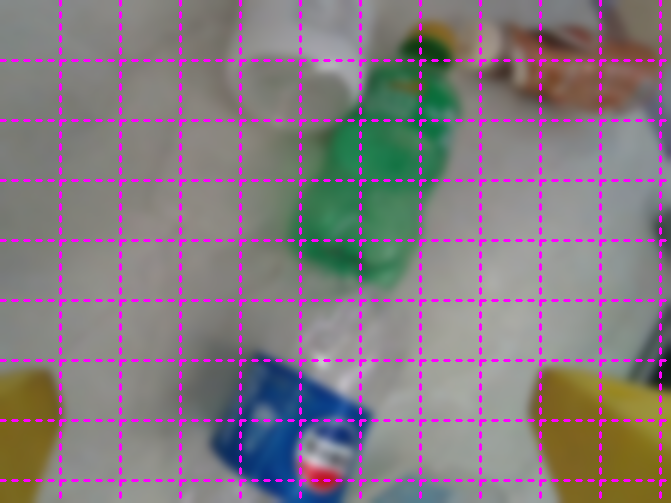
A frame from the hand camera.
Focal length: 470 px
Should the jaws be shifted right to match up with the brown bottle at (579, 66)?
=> Yes.
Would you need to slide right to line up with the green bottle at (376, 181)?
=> Yes.
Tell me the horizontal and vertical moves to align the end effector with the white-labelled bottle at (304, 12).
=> 0.5 cm to the right and 6.3 cm up.
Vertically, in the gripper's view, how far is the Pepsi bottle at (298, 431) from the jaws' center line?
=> 7.2 cm down.
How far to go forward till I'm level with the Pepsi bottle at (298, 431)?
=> 5.0 cm.
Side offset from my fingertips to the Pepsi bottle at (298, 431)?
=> 0.2 cm to the right.
